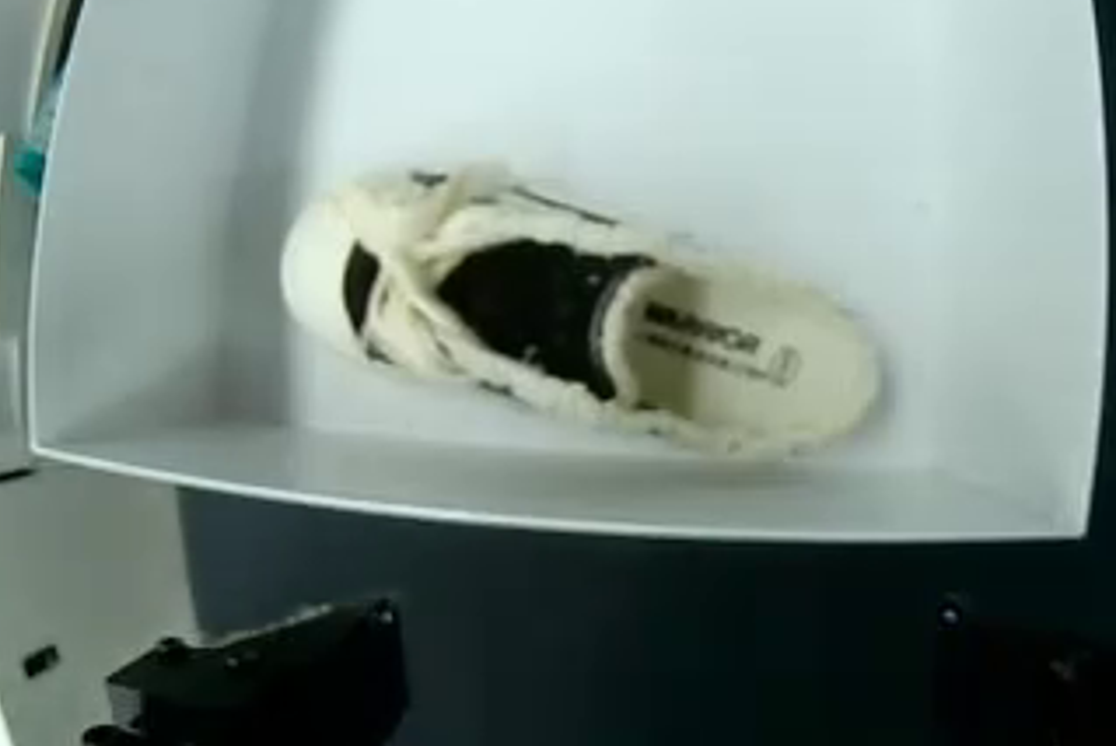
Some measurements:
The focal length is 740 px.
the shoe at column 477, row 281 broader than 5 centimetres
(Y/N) Y.
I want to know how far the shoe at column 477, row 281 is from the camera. 28.8 centimetres or so.
